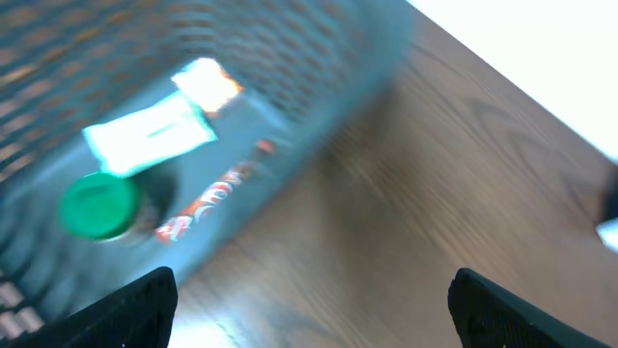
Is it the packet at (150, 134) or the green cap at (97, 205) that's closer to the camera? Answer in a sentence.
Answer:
Of the packet at (150, 134) and the green cap at (97, 205), nearest the camera position is the green cap.
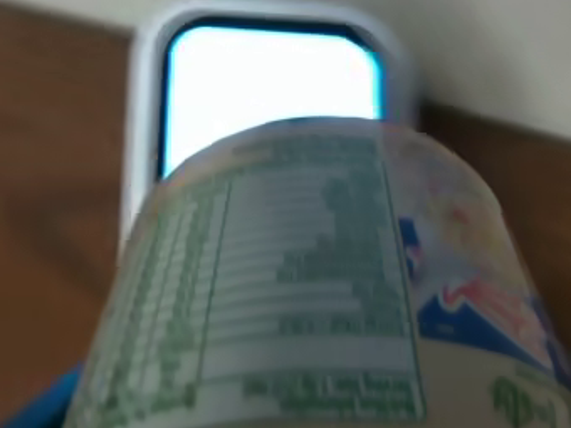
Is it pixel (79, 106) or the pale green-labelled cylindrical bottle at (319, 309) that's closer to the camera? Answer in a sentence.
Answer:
Of pixel (79, 106) and the pale green-labelled cylindrical bottle at (319, 309), nearest the camera position is the pale green-labelled cylindrical bottle at (319, 309).
